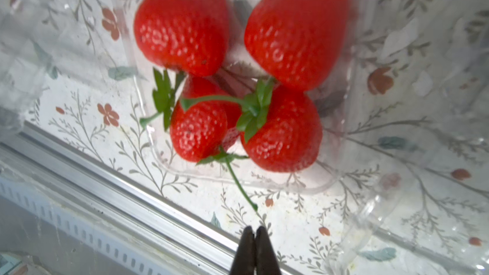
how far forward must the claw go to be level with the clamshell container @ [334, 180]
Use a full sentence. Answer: The fingertips would come level with the clamshell container @ [334, 180] after a forward move of 0.035 m.
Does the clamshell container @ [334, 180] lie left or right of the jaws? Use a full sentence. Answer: To center on the clamshell container @ [334, 180], the arm must translate right.
